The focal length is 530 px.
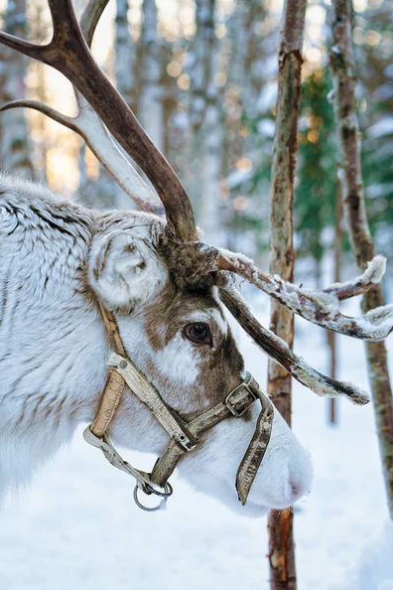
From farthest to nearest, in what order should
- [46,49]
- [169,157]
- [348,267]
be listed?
[348,267], [169,157], [46,49]

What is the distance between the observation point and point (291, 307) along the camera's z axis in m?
1.95

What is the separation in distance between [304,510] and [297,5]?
383 cm

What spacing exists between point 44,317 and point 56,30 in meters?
1.03

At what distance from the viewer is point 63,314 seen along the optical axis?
1.95m

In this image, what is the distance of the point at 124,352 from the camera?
1.98m

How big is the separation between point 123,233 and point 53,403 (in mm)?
697

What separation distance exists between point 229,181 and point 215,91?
14.0ft

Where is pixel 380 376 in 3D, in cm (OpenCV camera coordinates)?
(117, 52, 335)

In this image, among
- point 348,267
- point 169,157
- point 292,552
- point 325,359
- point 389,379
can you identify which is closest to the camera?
point 292,552

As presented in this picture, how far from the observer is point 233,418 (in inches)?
82.7

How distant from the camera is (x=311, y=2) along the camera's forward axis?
9792 millimetres

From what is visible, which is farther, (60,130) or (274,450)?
(60,130)

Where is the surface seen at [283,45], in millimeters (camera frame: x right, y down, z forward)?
(459, -1319, 2794)

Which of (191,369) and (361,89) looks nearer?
(191,369)

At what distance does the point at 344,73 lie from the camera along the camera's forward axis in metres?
3.27

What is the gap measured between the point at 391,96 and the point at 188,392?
15.9 m

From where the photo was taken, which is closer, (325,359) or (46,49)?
(46,49)

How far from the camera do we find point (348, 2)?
320 cm

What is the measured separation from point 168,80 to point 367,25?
6640 mm

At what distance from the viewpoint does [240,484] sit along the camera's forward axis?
6.71 ft

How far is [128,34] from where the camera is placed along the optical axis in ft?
31.2

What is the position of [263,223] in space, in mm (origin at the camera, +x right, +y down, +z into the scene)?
(1862, -1972, 14684)
